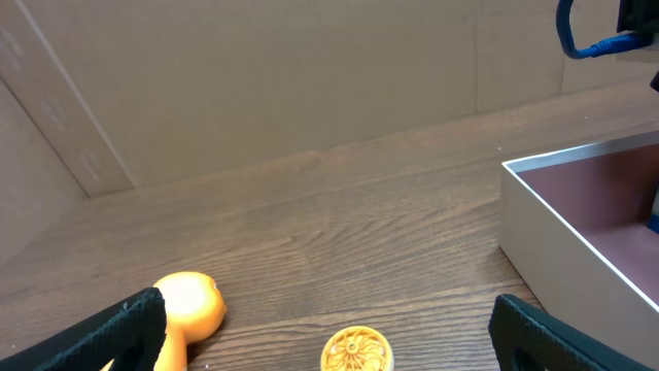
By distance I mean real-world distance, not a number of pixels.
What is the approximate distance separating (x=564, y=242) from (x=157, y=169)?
0.643m

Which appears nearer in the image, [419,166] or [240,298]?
[240,298]

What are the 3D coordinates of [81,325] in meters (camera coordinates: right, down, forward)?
(-0.053, 0.029, 0.070)

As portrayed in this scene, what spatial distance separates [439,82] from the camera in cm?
56.0

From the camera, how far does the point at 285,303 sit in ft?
1.048

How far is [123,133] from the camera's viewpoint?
59.5 centimetres

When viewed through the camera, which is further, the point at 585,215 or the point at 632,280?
the point at 585,215

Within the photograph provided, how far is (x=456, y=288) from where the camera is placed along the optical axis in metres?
0.290

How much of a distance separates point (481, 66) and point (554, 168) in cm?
33.6

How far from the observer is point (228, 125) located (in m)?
0.588

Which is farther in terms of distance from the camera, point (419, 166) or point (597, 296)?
point (419, 166)

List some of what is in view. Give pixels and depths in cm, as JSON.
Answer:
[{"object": "orange toy", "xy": [191, 303], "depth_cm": 27.9}, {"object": "disc", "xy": [357, 351], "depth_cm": 23.5}]

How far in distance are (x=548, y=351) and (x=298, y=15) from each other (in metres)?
0.531

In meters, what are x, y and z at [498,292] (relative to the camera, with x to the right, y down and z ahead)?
(0.140, 0.088, 0.278)

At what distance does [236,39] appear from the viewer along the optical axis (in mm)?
517

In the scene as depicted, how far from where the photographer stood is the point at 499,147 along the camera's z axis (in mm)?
475

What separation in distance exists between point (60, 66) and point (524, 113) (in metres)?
0.761

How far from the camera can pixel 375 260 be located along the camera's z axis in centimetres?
34.2
